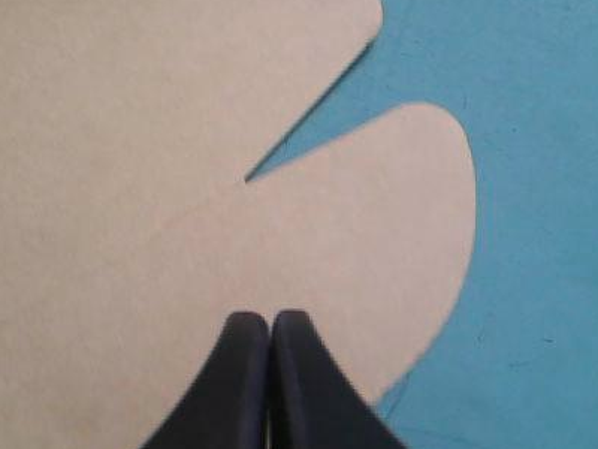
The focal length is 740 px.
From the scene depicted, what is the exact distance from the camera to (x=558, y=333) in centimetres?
31.8

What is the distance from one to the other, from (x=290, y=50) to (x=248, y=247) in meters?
0.095

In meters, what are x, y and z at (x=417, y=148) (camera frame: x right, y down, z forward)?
(0.053, -0.034, 0.331)

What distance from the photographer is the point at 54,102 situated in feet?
1.012

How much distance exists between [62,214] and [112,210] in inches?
0.80

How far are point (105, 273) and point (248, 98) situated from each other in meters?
0.099

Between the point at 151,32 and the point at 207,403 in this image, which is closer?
the point at 207,403

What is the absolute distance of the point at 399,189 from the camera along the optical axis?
12.80 inches

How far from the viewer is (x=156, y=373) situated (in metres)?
0.287

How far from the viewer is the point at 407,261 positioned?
1.041 ft

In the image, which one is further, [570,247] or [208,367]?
[570,247]

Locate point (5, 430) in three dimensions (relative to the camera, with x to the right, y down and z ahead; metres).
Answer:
(-0.108, 0.075, 0.272)

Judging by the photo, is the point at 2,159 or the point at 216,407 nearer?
the point at 216,407

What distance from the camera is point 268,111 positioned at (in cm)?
32.4

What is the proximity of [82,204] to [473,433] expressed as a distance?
0.180 m

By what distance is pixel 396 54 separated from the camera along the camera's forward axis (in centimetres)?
34.2

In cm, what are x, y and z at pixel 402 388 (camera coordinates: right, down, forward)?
(4.1, 6.5, 30.4)

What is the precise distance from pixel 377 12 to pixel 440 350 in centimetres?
15.6

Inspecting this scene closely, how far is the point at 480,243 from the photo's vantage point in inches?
12.76

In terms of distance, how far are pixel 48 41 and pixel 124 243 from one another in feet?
0.321

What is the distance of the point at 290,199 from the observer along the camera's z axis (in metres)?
0.316
